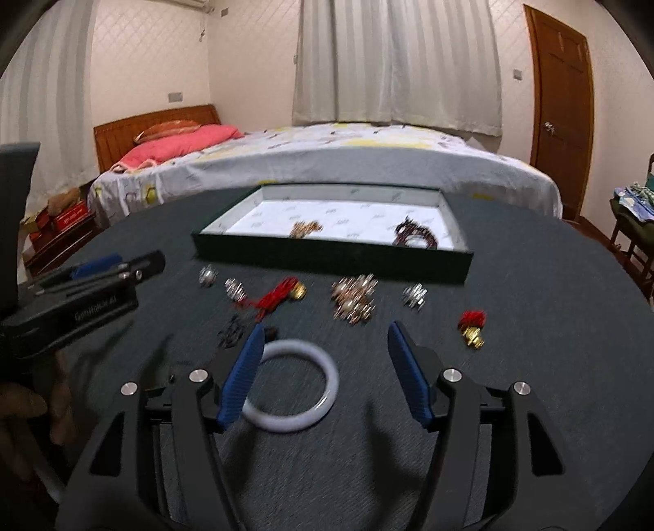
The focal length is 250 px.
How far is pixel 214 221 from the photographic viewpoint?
0.335 meters

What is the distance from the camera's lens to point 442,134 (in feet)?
4.788

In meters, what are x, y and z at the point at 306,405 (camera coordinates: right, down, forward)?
(-0.013, 0.090, 0.140)

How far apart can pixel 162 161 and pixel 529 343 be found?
143.7 cm

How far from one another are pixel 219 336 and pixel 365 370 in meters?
0.122

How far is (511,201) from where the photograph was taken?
0.511m

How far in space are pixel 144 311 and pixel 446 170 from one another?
2.129ft

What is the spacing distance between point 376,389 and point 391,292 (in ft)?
0.335

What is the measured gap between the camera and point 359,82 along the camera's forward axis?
1516 millimetres

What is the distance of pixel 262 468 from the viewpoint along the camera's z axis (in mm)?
103

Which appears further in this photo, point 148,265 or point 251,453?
point 148,265

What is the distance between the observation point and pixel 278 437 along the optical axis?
4.78 inches

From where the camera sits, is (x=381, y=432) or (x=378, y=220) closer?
(x=381, y=432)

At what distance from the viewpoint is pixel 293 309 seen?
218 millimetres

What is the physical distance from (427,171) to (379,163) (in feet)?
0.398

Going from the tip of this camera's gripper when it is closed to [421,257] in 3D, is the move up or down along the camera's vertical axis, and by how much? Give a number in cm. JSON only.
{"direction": "up", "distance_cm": 4.2}

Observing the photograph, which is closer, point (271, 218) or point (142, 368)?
point (142, 368)

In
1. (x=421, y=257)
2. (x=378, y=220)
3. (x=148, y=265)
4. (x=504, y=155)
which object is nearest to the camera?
(x=148, y=265)

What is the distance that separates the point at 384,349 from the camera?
0.176 meters

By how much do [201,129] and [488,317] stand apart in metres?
1.812

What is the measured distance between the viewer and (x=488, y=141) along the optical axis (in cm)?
152.7

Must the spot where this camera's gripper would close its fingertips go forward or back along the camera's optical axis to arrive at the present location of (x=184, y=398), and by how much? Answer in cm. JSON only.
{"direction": "back", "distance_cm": 7.2}

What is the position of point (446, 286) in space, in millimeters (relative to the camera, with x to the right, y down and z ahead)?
(118, 23, 229)

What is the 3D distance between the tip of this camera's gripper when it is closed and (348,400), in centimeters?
5.3

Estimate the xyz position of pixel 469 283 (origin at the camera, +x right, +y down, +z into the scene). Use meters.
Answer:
(0.148, 0.020, 0.231)

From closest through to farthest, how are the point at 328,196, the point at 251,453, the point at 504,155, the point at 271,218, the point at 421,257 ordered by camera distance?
the point at 251,453 → the point at 421,257 → the point at 271,218 → the point at 328,196 → the point at 504,155

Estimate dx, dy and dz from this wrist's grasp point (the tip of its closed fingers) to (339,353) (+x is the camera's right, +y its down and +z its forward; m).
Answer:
(0.008, 0.029, 0.047)
